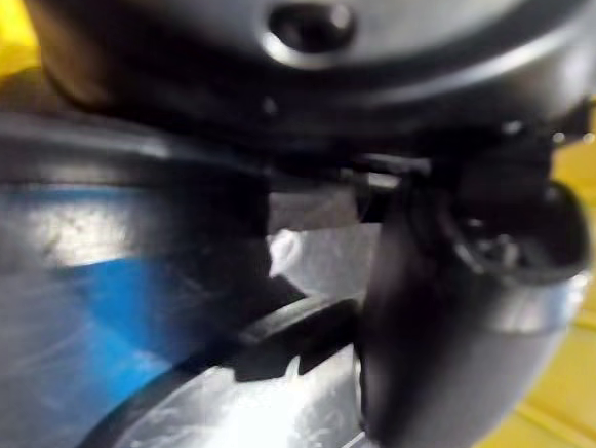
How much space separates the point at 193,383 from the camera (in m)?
0.079

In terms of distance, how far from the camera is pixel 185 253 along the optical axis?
0.075 meters

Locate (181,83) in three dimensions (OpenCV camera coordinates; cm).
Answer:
(-1.9, -2.2, 5.2)

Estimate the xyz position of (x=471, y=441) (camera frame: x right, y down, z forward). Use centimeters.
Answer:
(4.1, 5.1, 6.7)

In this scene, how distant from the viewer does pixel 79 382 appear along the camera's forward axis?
69mm

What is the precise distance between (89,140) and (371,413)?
3.29 inches

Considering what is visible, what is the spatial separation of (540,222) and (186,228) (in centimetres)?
7.0

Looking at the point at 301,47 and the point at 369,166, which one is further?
the point at 369,166

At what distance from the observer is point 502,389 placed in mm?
57

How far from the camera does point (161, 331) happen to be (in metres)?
0.076

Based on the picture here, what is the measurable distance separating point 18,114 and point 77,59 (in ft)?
0.047

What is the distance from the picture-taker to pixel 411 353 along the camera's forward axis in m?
0.059

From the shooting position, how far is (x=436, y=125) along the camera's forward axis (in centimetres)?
5.4

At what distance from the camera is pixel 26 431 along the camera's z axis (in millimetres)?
63

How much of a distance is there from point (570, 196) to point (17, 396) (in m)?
0.117

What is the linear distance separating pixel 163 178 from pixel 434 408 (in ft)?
0.243

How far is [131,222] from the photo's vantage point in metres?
0.064

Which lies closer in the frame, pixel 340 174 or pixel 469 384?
pixel 469 384

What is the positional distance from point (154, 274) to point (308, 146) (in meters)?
0.046

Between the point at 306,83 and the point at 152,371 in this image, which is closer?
the point at 306,83

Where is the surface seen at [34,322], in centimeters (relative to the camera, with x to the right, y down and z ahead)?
(-5.2, 1.9, 6.2)
